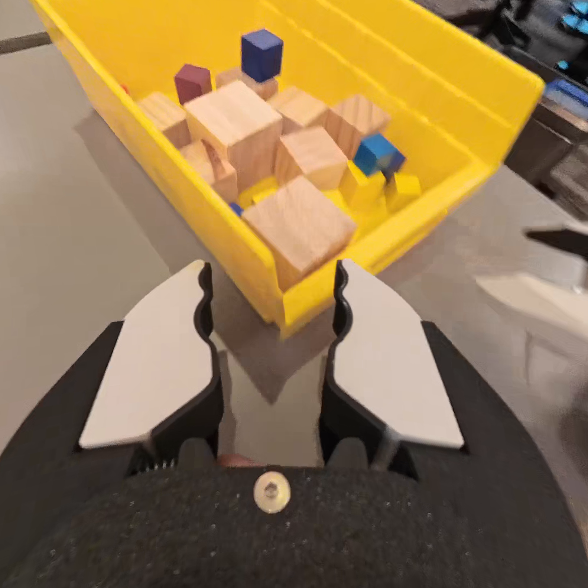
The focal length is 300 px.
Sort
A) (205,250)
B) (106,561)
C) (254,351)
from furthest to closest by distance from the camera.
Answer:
(205,250), (254,351), (106,561)

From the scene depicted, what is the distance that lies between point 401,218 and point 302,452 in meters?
0.153

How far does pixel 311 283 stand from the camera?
163mm

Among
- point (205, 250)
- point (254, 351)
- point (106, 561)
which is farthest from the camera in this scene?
point (205, 250)

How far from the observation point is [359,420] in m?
0.068

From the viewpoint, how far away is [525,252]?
0.264 meters

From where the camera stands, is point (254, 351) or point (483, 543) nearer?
point (483, 543)

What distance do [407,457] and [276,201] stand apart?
151 mm

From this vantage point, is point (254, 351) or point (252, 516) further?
point (254, 351)

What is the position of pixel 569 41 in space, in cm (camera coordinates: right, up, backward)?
(178.1, 165.6, -200.8)

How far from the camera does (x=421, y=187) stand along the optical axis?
0.870 ft

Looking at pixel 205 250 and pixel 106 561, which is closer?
pixel 106 561

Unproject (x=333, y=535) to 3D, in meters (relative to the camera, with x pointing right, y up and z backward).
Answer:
(0.005, -0.035, -0.046)

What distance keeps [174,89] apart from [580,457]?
43.4 cm

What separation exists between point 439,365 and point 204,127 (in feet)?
0.667

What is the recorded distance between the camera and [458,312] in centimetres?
22.9

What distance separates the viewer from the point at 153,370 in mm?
73

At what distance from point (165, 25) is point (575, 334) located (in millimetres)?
362

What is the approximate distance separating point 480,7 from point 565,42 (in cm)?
58.4

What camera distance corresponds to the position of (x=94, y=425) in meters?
0.061

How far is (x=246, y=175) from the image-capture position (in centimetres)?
22.8

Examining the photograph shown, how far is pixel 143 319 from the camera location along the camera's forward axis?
0.089 metres

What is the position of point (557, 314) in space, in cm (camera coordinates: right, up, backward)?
(11.1, -0.8, -13.5)
